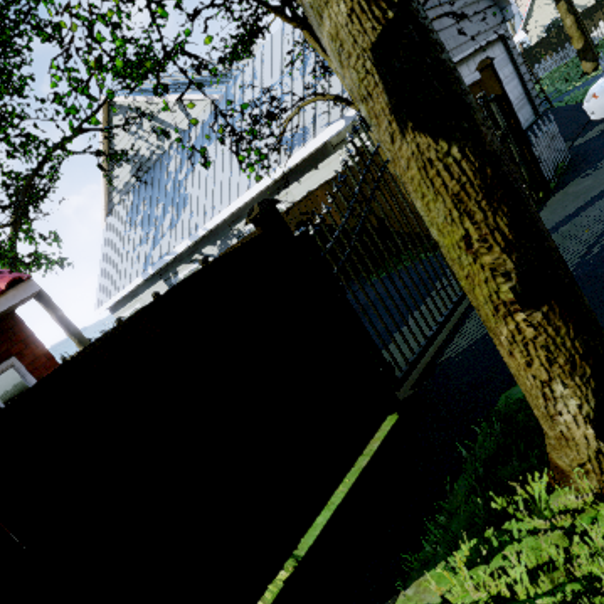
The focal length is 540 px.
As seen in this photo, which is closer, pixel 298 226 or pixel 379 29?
pixel 379 29

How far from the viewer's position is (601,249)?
22.0 feet

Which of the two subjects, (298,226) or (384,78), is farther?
(298,226)

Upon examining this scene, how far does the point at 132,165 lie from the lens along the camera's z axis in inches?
951

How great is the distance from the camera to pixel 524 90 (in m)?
16.8

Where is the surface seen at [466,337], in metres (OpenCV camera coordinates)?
(2.08, 0.48, 6.70)

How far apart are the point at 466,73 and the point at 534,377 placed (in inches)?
517

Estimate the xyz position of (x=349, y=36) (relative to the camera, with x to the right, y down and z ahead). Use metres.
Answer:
(0.24, -1.26, 2.87)

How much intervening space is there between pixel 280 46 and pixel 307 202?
5936mm

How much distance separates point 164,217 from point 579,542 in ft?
65.3

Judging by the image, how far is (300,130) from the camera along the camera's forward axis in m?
15.0

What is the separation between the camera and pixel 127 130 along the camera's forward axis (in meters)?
23.3

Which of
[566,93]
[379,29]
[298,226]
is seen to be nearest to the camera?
[379,29]

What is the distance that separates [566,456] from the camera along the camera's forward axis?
3297 mm

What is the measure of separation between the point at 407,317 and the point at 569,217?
2.90 meters

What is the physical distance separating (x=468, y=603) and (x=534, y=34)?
5606cm

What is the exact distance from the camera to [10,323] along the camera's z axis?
8.94 m

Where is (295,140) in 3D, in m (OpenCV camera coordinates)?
(-0.13, -4.10, 15.17)

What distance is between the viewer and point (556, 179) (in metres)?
11.2

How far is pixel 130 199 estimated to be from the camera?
24.8 m

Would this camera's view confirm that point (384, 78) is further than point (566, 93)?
No

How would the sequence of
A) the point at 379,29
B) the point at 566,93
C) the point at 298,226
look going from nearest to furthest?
the point at 379,29, the point at 298,226, the point at 566,93

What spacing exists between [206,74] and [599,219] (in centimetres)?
1946
